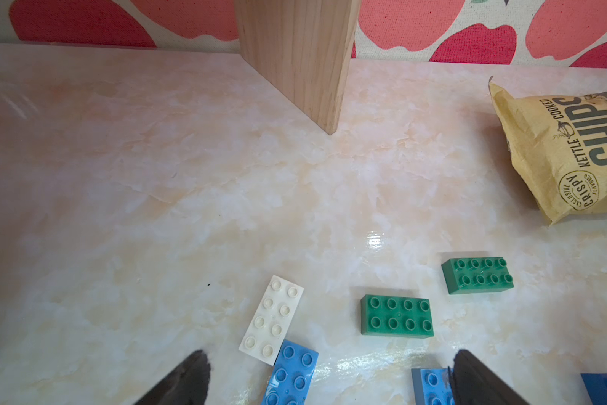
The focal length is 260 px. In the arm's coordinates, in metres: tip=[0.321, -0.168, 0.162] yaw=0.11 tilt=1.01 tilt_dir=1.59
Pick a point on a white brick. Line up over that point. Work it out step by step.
White brick: at (272, 320)
Spot straight below the gripper: (310, 370)
Error right in the picture ≈ -0.033 m
Error up in the picture ≈ 0.035 m
Picture right, in the arm's axes = (cos(yaw), sin(yaw)) = (cos(0.11), sin(0.11)) = (0.994, 0.110)
Picture up, in the arm's axes = (-sin(yaw), cos(yaw)) = (-0.110, 0.994)
Move = error right × picture right + error up × picture up = -0.033 × (0.994, 0.110) + 0.035 × (-0.110, 0.994) = (-0.037, 0.031) m
New position = tip + move = (0.321, -0.168) + (-0.037, 0.031) = (0.284, -0.137) m
Distance to move = √((-0.037)² + 0.031²) = 0.048 m
Lined up to begin with (within 0.02 m)? 0.048 ≥ 0.02, so no
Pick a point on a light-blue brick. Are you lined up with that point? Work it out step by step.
Light-blue brick: at (286, 394)
Spot straight below the gripper: (310, 370)
Error right in the picture ≈ -0.017 m
Error up in the picture ≈ -0.015 m
Picture right, in the arm's axes = (cos(yaw), sin(yaw)) = (cos(0.11), sin(0.11)) = (0.994, 0.110)
Picture up, in the arm's axes = (-sin(yaw), cos(yaw)) = (-0.110, 0.994)
Move = error right × picture right + error up × picture up = -0.017 × (0.994, 0.110) + (-0.015) × (-0.110, 0.994) = (-0.015, -0.017) m
New position = tip + move = (0.321, -0.168) + (-0.015, -0.017) = (0.306, -0.185) m
Distance to move = √((-0.015)² + (-0.017)²) = 0.023 m
Lined up (within 0.02 m)? 0.023 ≥ 0.02, so no
